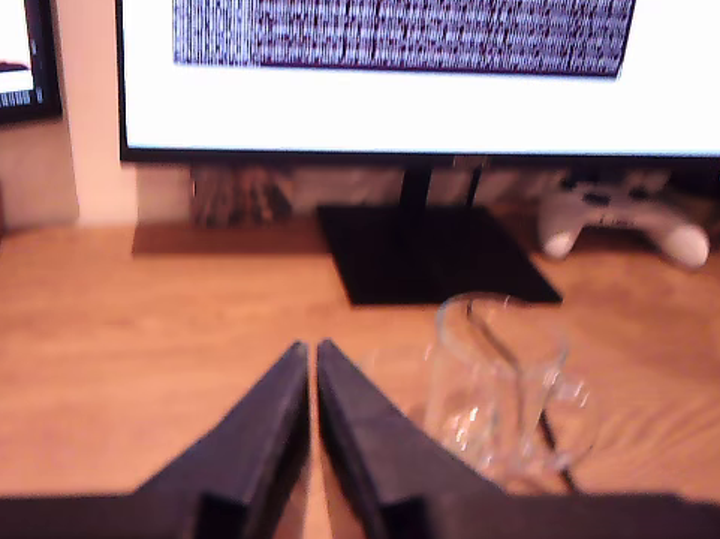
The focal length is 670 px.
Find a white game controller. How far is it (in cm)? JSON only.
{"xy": [580, 205], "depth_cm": 66.5}
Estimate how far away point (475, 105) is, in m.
0.530
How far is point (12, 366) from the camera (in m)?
0.459
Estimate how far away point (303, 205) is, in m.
0.705
